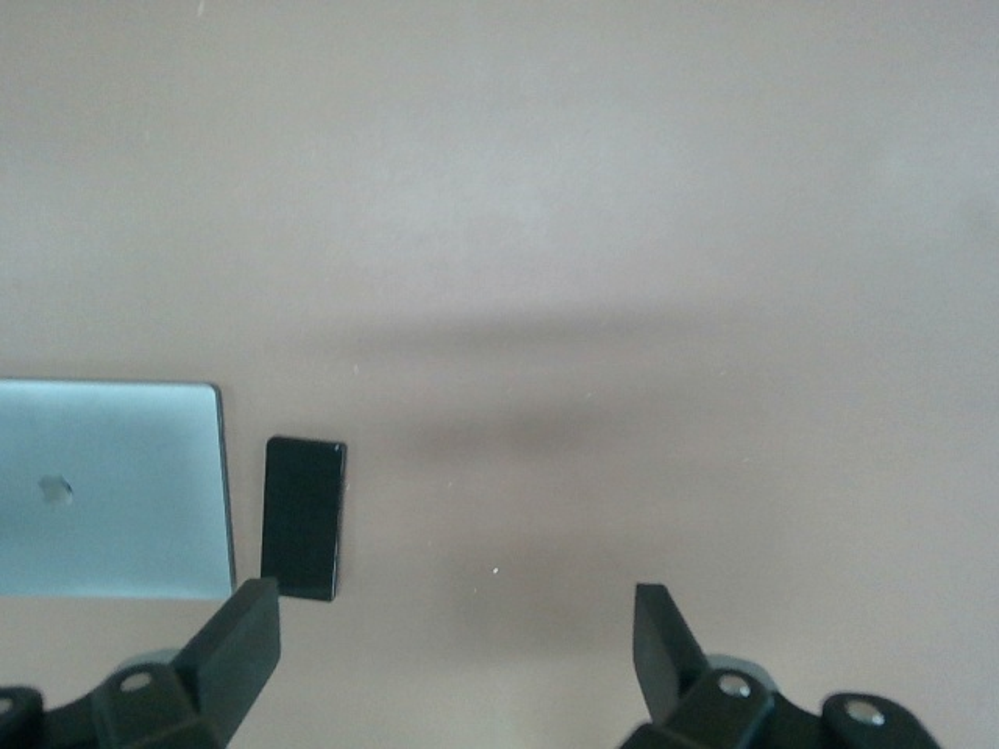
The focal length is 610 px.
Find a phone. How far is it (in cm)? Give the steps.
Pixel: (305, 517)
Endpoints: (262, 516), (341, 521)
Span in pixels = sqrt((341 - 262)^2 + (521 - 516)^2) = 79 px
Physical span: about 7.5 cm
Depth = focal length * physical span / span in pixels = 610 * 7.5 / 79 = 57.9 cm
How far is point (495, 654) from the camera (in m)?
0.60
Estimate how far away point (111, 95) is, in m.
0.50
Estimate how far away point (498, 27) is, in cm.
48.9
